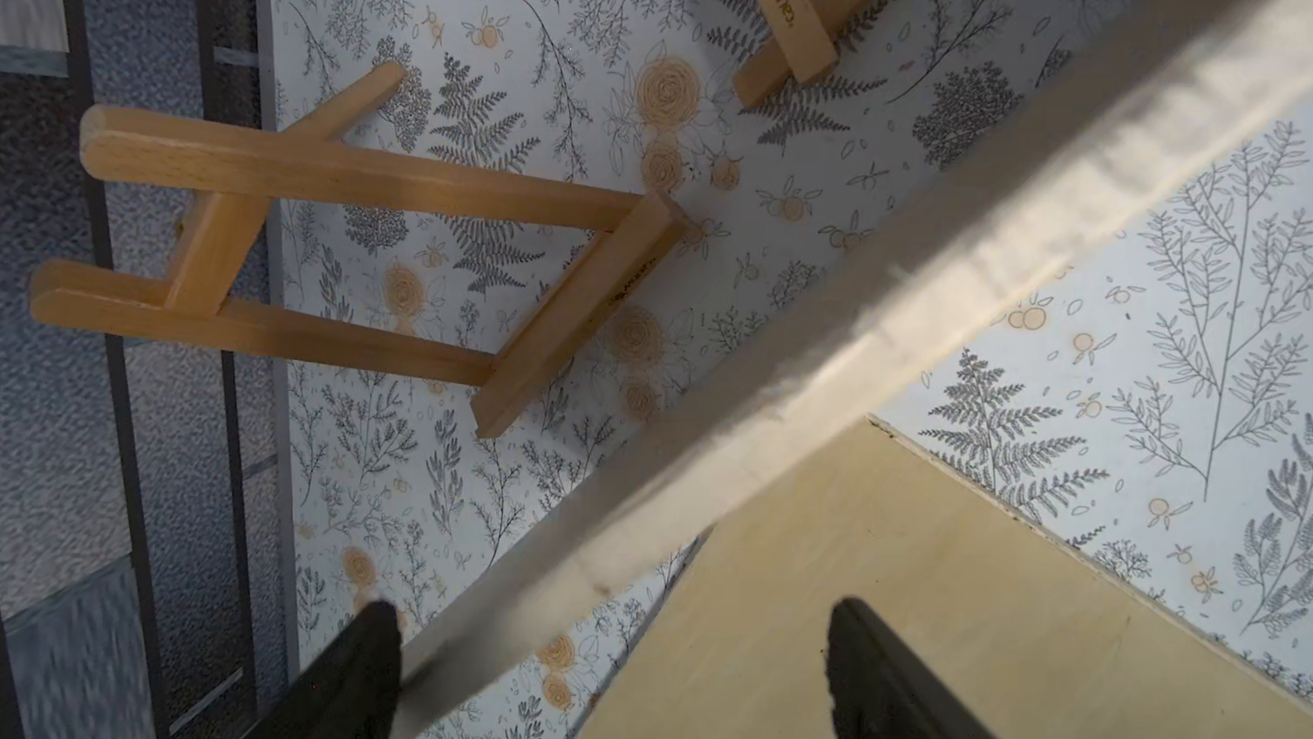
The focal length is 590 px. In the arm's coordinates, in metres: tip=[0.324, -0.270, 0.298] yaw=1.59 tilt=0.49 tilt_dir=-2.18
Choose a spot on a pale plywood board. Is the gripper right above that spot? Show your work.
Pale plywood board: pixel (1132, 713)
Going straight down, the gripper lands at: (797, 292)
Gap right in the image ≈ 0.186 m
Gap up in the image ≈ -0.207 m
Image right, in the arm's axes = (cos(yaw), sin(yaw)) = (cos(1.59), sin(1.59)) = (-0.019, 1.000)
Image up, in the arm's axes = (-sin(yaw), cos(yaw)) = (-1.000, -0.019)
Move = gap right × image right + gap up × image up = 0.186 × (-0.019, 1.000) + (-0.207) × (-1.000, -0.019) = (0.203, 0.190) m
New position = tip + move = (0.324, -0.270) + (0.203, 0.190) = (0.527, -0.080) m
Distance to move = √(0.203² + 0.190²) = 0.278 m
Lined up (within 0.02 m)? 0.278 ≥ 0.02, so no
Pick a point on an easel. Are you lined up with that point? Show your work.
Easel: pixel (242, 167)
Going straight down, the gripper lands at: (797, 292)
Gap right in the image ≈ -0.164 m
Gap up in the image ≈ 0.068 m
Image right, in the arm's axes = (cos(yaw), sin(yaw)) = (cos(1.59), sin(1.59)) = (-0.019, 1.000)
Image up, in the arm's axes = (-sin(yaw), cos(yaw)) = (-1.000, -0.019)
Move = gap right × image right + gap up × image up = -0.164 × (-0.019, 1.000) + 0.068 × (-1.000, -0.019) = (-0.065, -0.165) m
New position = tip + move = (0.324, -0.270) + (-0.065, -0.165) = (0.259, -0.435) m
Distance to move = √((-0.065)² + (-0.165)²) = 0.177 m
Lined up (within 0.02 m)? 0.177 ≥ 0.02, so no
